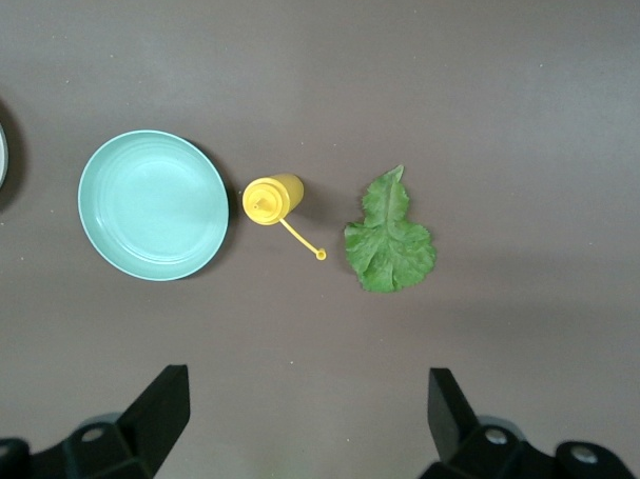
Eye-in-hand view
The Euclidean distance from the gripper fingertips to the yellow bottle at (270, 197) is 25.4 centimeters.
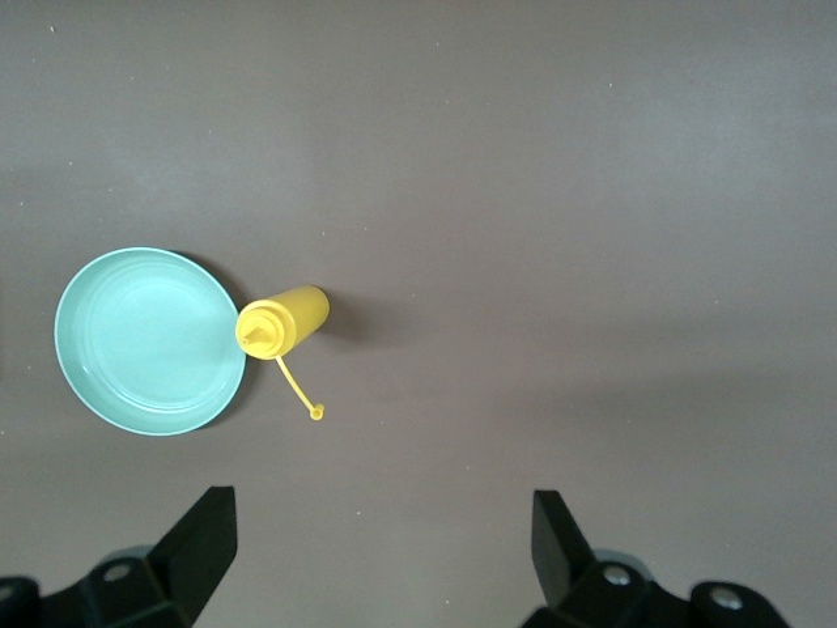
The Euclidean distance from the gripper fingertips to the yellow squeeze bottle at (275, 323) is 24.4 centimeters.
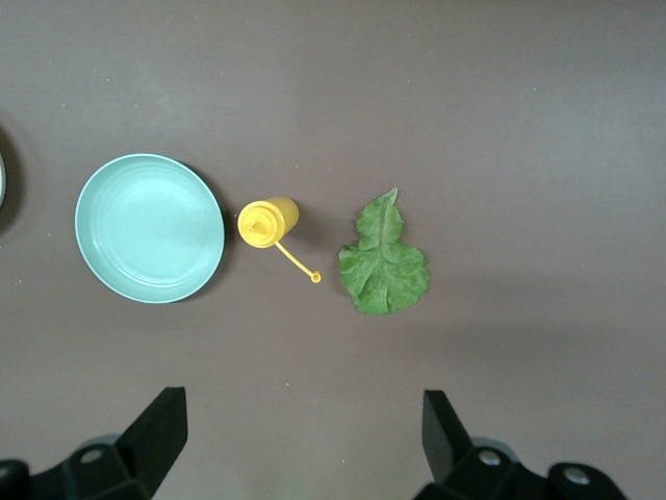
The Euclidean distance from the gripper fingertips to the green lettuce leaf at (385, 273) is 39.0 centimeters.
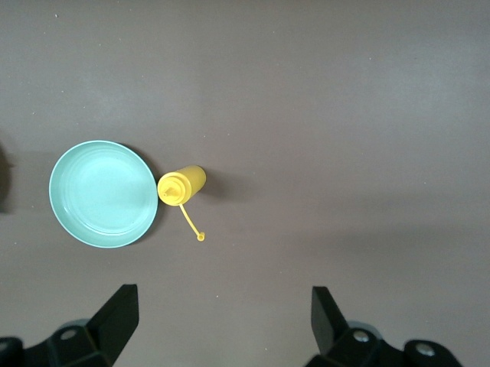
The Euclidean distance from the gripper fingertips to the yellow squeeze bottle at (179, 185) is 25.1 centimeters.
